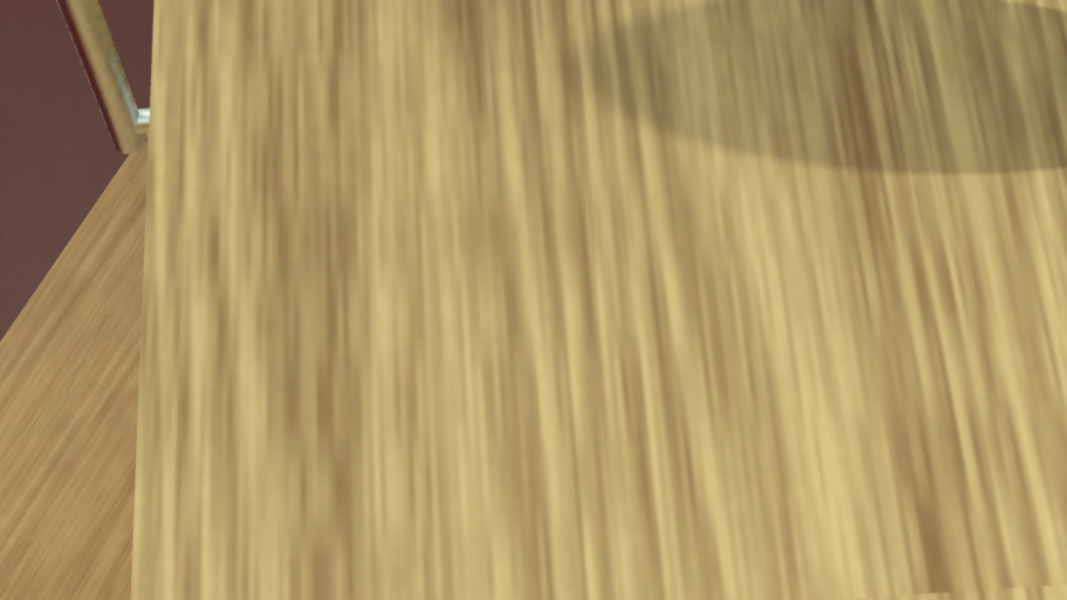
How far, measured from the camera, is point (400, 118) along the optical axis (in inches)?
13.95

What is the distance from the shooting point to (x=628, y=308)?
1.098 ft

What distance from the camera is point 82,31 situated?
0.508m

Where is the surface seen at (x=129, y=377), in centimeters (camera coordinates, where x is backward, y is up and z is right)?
(-55.1, -2.3, -12.2)

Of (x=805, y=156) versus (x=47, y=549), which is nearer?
(x=805, y=156)

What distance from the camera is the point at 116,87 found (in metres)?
0.535

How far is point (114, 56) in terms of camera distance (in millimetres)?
526

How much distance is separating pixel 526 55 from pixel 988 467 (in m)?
0.120

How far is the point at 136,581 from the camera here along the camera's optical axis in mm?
311

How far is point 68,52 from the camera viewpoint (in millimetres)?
610

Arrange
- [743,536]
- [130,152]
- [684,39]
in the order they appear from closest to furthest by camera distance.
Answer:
[743,536]
[684,39]
[130,152]

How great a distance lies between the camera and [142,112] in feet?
1.823

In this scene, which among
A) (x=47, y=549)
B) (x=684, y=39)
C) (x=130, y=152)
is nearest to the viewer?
(x=684, y=39)

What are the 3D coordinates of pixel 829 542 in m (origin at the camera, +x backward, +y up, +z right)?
(-0.314, -0.042, 0.051)

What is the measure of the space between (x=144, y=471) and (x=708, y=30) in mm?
140

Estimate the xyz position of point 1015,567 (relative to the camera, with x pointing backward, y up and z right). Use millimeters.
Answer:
(-311, -46, 83)

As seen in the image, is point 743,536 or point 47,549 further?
point 47,549

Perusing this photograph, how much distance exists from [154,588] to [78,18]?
0.239 meters

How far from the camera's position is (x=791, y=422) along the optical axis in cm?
32.4

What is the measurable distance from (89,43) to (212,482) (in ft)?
0.757

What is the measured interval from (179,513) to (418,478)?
0.137 ft

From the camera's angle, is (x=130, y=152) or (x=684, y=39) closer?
(x=684, y=39)

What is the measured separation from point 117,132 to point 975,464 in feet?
1.054
